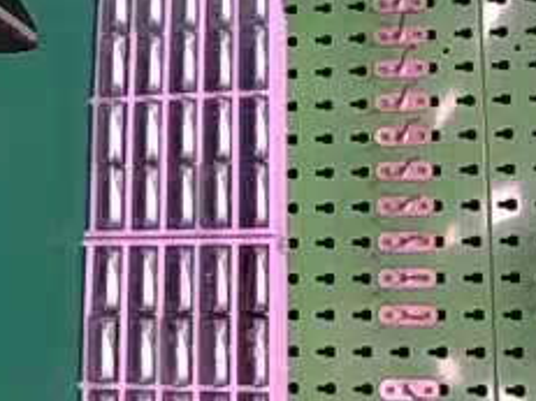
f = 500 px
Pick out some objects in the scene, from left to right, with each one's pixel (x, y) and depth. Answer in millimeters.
1. pink pegboard hook: [390, 314], 681 mm
2. pink pegboard hook: [390, 242], 692 mm
3. pink pegboard hook: [393, 205], 696 mm
4. pink pegboard hook: [402, 276], 685 mm
5. pink pegboard hook: [414, 170], 697 mm
6. pink pegboard hook: [414, 133], 703 mm

